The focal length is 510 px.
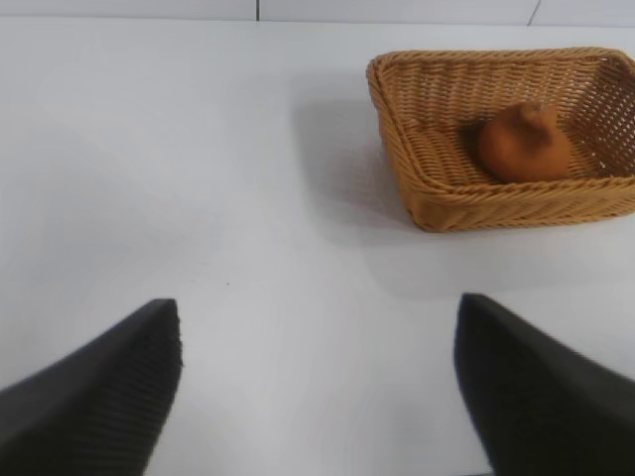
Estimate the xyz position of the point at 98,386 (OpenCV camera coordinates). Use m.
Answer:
(-0.036, 0.026, 0.082)

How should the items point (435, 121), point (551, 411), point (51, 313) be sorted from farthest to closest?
point (435, 121), point (51, 313), point (551, 411)

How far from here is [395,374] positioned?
38.5 centimetres

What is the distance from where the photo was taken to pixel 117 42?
23.80 inches

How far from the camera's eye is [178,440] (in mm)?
339

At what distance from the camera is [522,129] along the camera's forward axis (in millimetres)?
496

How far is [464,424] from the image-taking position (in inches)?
14.45

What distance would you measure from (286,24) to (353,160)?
10.01 inches

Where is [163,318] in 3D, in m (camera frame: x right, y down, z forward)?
(-0.035, 0.020, 0.111)

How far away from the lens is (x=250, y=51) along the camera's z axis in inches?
24.55

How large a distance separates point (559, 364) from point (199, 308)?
1.136 feet

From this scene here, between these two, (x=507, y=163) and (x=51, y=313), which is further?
(x=507, y=163)

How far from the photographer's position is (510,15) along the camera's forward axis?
71.8 cm

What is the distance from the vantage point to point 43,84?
54.5 centimetres

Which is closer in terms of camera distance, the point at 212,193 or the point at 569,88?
the point at 212,193

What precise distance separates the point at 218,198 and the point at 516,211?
0.260 meters

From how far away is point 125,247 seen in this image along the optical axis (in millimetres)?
429

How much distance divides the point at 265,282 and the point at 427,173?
0.644 ft

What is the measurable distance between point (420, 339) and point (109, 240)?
0.269 metres

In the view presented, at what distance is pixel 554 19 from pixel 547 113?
0.314 metres

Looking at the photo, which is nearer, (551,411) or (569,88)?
(551,411)

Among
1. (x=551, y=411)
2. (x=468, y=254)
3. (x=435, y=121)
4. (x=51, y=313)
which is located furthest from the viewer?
(x=435, y=121)

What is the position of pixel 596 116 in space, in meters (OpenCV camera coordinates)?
(0.289, -0.115, 0.546)
